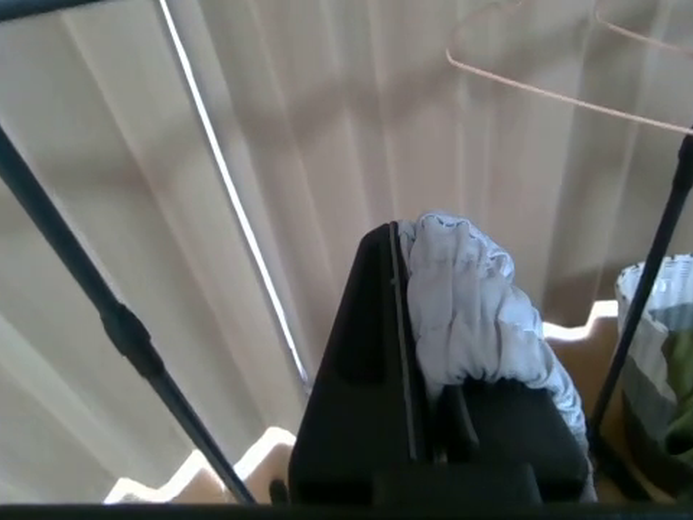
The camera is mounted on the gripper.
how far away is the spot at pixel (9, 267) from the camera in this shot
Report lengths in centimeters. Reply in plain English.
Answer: In camera coordinates, the spot at pixel (9, 267) has a depth of 69.7 cm.
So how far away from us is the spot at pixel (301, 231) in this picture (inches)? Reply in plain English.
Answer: From the viewpoint of this photo, the spot at pixel (301, 231) is 32.0 in away.
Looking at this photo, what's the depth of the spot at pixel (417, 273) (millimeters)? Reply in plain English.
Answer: In this image, the depth of the spot at pixel (417, 273) is roughly 86 mm.
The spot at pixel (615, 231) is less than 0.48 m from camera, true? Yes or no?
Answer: no
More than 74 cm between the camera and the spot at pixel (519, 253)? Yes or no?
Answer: yes
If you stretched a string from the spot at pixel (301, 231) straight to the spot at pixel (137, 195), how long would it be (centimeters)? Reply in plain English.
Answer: Going straight from the spot at pixel (301, 231) to the spot at pixel (137, 195) covers 25.6 cm.
